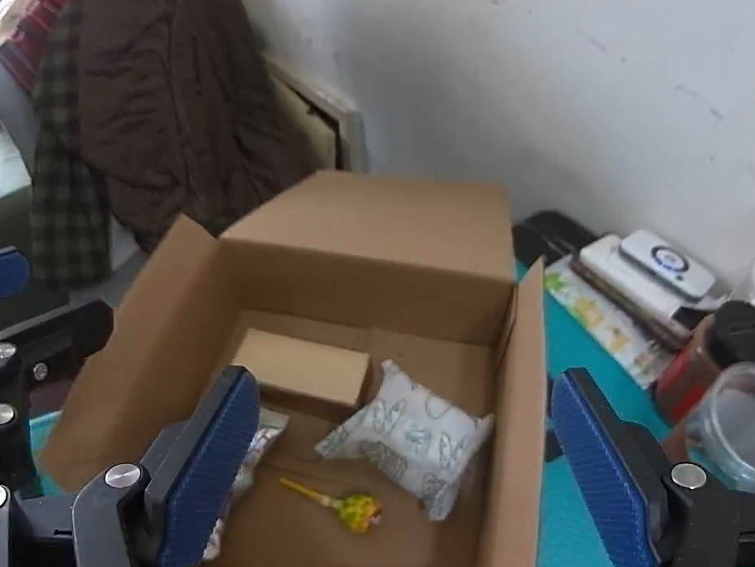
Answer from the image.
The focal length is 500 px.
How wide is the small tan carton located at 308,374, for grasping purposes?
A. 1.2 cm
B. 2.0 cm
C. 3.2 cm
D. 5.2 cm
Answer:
D
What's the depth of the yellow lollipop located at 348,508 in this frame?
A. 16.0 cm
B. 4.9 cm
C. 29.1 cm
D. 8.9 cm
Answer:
C
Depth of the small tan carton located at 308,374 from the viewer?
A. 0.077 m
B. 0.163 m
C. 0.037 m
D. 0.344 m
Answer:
D
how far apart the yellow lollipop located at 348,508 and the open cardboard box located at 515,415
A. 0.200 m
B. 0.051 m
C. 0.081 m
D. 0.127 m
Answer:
D
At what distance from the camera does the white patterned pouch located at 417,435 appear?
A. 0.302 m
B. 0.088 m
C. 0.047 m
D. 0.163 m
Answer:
A
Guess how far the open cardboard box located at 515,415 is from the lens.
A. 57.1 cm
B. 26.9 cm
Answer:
B
